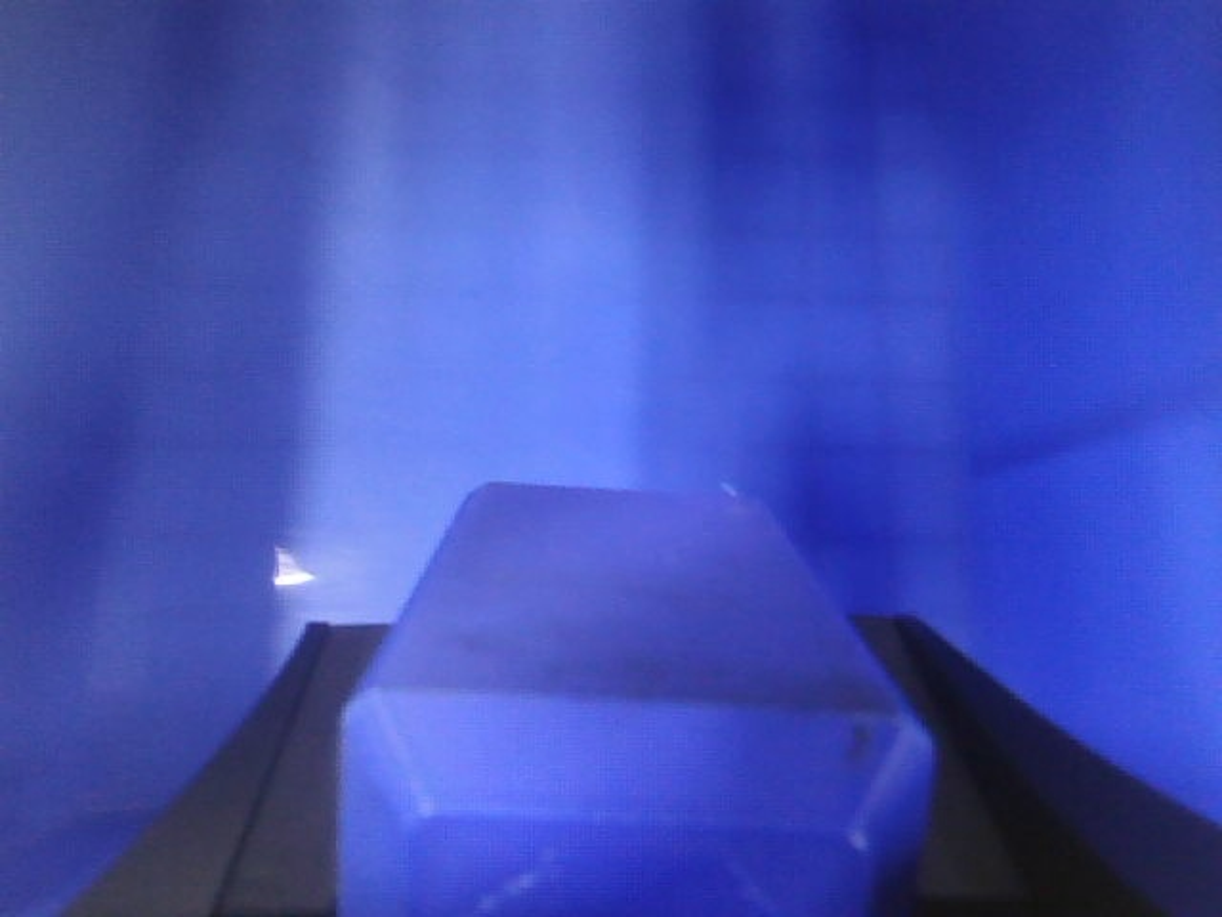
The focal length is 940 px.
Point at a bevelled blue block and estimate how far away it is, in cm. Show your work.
Pixel: (617, 711)
Edges: (352, 701), (898, 701)
Span in the image = 898 - 352 = 546 px
Physical span ≈ 4.2 cm
Depth = focal length × physical span / span in the image = 940 × 4.2 / 546 = 7.2 cm
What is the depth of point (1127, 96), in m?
0.285
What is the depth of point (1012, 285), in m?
0.344
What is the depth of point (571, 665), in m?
0.077
